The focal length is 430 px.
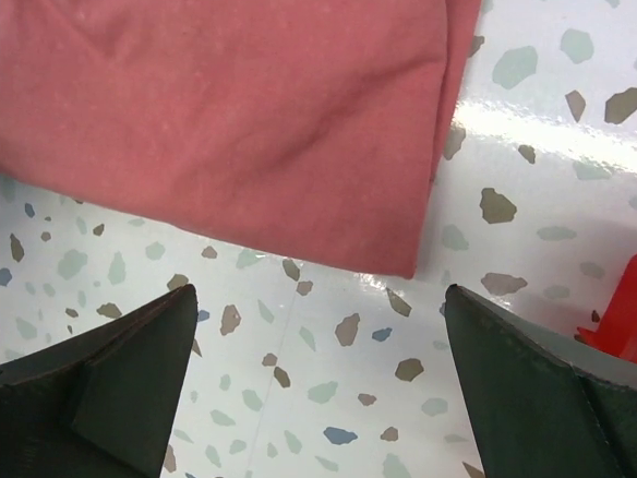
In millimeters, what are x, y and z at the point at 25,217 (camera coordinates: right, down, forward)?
(-197, -14, 288)

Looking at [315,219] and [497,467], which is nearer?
[497,467]

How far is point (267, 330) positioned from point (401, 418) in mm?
91

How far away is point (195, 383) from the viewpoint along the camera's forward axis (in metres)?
0.271

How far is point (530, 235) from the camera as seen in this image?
0.672ft

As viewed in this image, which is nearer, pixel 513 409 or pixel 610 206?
pixel 513 409

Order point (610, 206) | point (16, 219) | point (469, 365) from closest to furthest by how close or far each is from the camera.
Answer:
point (469, 365)
point (610, 206)
point (16, 219)

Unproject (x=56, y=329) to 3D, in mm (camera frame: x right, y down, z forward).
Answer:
(-182, 62, 296)

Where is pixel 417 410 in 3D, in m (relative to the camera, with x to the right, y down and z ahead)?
(0.055, 0.095, 0.234)

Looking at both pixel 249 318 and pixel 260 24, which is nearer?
pixel 260 24

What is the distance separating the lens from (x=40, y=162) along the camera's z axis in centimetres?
24.0

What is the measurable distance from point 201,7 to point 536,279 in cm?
21.2

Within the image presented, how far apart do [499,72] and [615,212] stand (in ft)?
0.275

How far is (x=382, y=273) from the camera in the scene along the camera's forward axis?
0.698 ft

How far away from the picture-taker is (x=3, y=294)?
0.304m

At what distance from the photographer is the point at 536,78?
194mm

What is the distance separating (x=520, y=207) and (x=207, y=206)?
154mm

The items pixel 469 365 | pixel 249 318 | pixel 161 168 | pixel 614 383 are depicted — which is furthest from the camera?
pixel 249 318

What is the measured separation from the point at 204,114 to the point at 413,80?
0.106 meters

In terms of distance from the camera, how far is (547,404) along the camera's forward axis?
0.081m

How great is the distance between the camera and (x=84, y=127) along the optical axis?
23.4cm

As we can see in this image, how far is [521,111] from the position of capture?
19.8cm

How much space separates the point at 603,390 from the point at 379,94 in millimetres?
172
